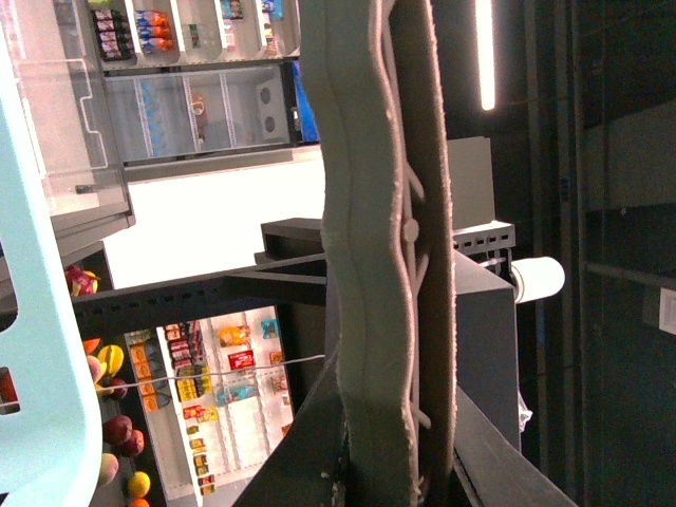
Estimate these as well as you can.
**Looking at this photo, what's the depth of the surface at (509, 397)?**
I'd estimate 291 millimeters.

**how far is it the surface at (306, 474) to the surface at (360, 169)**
I get 46 millimeters.

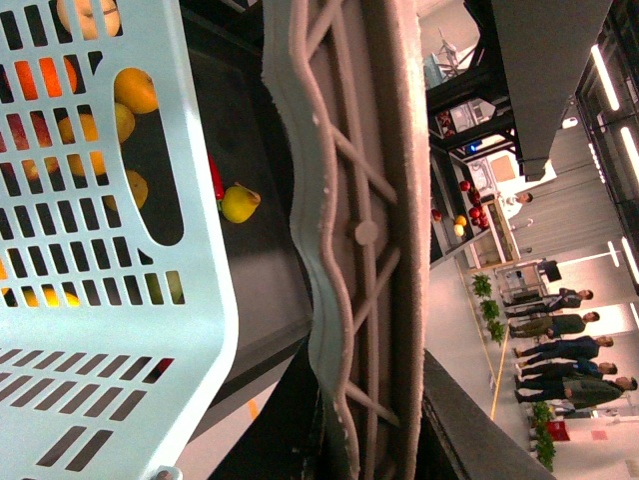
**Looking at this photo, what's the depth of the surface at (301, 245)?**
I'd estimate 68 millimeters.

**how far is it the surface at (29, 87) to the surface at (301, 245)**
I get 250 millimeters.

